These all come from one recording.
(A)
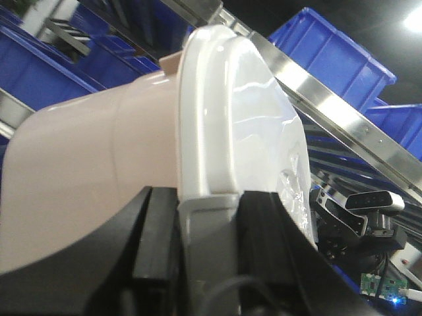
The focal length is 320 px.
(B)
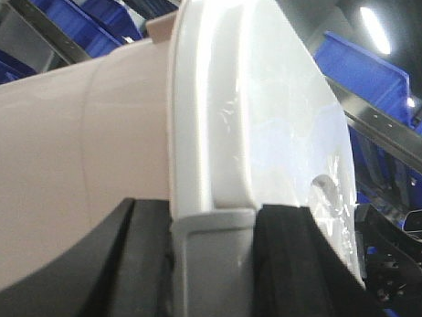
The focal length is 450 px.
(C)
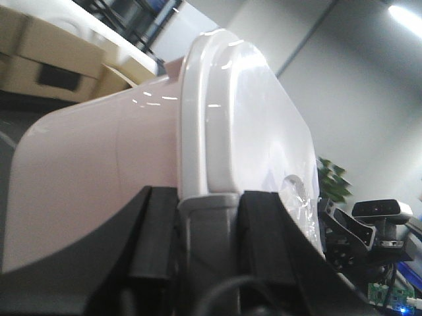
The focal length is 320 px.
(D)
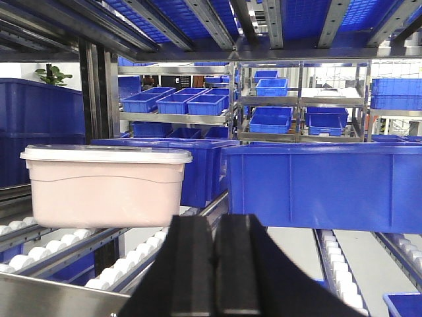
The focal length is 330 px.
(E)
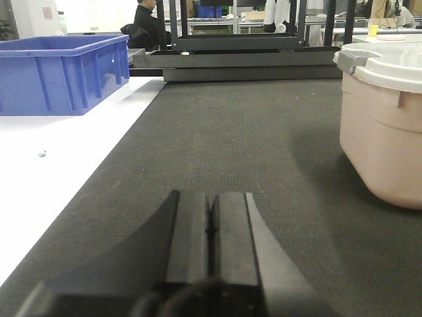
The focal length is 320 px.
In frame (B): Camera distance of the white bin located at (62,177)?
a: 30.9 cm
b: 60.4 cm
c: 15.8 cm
c
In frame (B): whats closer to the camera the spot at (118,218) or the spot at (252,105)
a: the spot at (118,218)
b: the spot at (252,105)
a
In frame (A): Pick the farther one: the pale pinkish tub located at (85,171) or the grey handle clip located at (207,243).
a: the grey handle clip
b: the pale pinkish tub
b
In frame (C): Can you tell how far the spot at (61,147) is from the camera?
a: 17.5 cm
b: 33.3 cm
a
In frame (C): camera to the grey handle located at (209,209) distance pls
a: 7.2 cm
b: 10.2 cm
b
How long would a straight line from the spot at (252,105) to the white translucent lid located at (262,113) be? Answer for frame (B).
0.7 cm
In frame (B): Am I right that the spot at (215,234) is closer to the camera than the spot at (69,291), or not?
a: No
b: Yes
a
